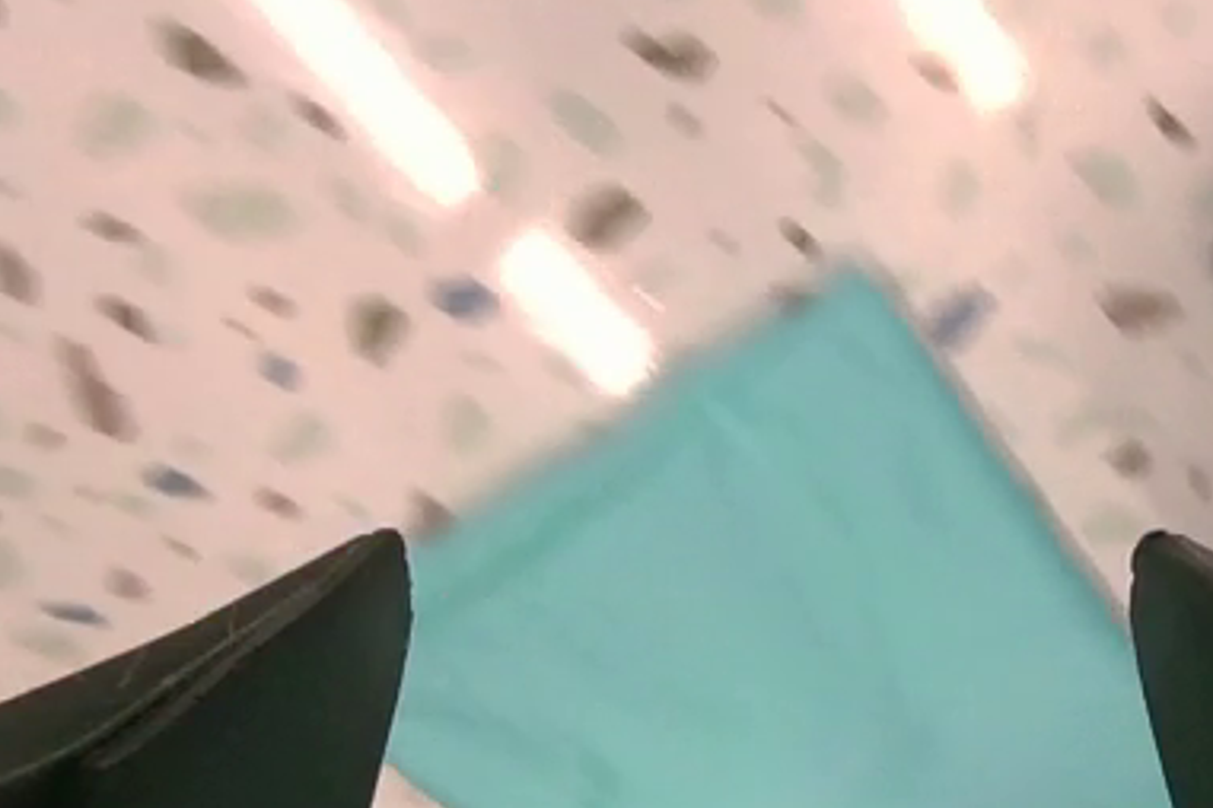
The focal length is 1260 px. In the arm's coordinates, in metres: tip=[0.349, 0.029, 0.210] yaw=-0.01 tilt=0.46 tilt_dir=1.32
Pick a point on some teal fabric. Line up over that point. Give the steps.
Teal fabric: at (772, 679)
Where the gripper would land: (688, 162)
Gap right in the image ~ 0.022 m
Gap up in the image ~ -0.169 m
Image right, in the arm's axes = (cos(yaw), sin(yaw)) = (cos(-0.01), sin(-0.01)) = (1.000, -0.010)
Image up, in the arm's axes = (-sin(yaw), cos(yaw)) = (0.010, 1.000)
Move = gap right * image right + gap up * image up = 0.022 * (1.000, -0.010) + (-0.169) * (0.010, 1.000) = (0.020, -0.169) m
Target = tip + move = (0.349, 0.029) + (0.020, -0.169) = (0.369, -0.140) m
Distance to move = sqrt(0.020**2 + (-0.169)**2) = 0.170 m
Lined up already (within 0.02 m)? 0.170 >= 0.02, so no
